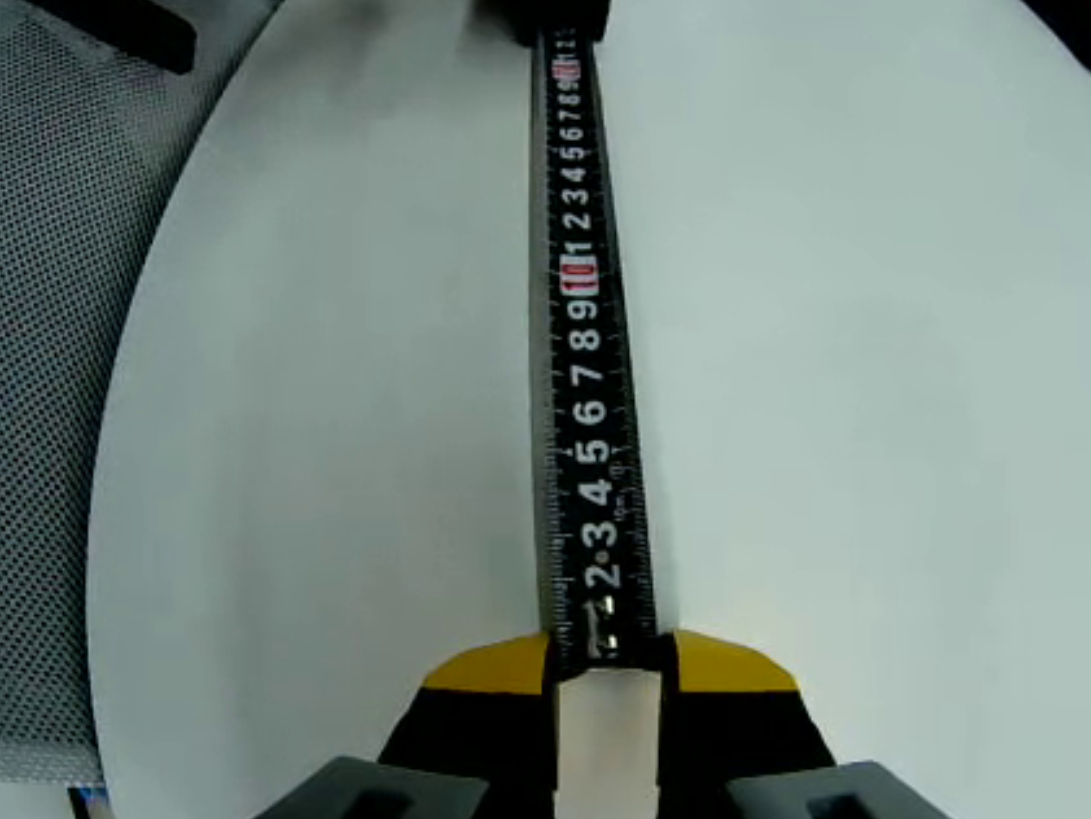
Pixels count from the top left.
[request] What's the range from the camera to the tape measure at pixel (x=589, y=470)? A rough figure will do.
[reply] roughly 13 centimetres
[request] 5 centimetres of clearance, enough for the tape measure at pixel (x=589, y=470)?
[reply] yep
